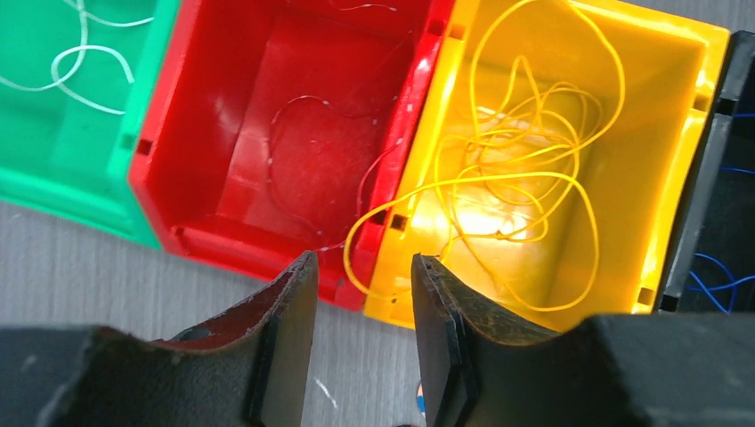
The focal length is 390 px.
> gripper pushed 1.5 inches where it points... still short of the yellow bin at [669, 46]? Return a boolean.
true
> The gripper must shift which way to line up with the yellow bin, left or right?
right
